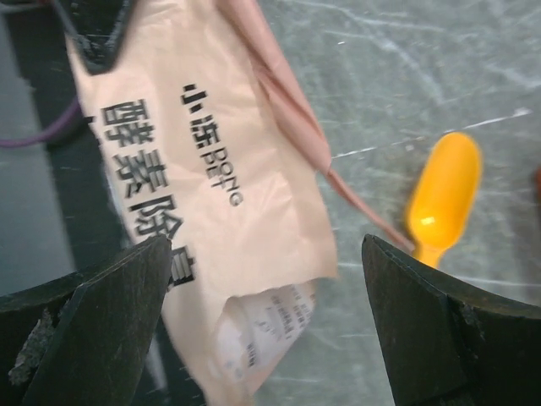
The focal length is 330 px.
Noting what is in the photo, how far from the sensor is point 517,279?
0.397 meters

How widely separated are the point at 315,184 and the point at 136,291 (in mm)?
116

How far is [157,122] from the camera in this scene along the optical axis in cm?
17.6

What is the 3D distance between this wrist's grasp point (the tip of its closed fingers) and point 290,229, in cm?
4.5

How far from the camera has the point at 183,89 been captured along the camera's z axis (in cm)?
17.7

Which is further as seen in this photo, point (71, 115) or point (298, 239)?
point (71, 115)

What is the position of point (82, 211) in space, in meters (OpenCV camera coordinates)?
(-0.188, 0.010, 0.318)

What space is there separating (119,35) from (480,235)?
412mm

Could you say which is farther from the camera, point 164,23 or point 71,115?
point 71,115

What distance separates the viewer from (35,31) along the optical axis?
319 mm

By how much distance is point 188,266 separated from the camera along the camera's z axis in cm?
17.5

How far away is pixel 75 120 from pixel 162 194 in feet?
0.699

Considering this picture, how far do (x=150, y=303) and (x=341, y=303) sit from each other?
271 millimetres

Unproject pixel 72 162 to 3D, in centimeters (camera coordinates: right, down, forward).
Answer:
(-19.8, -3.7, 31.8)

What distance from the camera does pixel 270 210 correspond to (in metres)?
0.189

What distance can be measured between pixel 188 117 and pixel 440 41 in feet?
1.187

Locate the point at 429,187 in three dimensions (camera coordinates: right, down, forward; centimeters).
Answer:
(15.9, -1.5, 34.4)

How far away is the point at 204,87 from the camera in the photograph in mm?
178

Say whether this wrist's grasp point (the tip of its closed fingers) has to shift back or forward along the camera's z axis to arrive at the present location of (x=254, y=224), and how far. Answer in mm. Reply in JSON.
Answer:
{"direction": "forward", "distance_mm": 37}

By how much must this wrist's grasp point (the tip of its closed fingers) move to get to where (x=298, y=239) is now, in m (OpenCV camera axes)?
(0.018, 0.004, 0.044)

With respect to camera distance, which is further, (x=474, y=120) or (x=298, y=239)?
(x=474, y=120)

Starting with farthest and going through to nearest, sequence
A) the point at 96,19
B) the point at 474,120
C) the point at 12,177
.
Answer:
the point at 474,120 > the point at 12,177 > the point at 96,19

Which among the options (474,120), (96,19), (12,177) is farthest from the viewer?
(474,120)

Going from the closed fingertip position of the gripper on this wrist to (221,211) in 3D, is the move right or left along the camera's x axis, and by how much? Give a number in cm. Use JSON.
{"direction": "left", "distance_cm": 2.5}

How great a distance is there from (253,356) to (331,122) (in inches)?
10.31

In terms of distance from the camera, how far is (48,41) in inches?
12.61

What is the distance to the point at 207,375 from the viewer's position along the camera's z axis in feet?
0.563
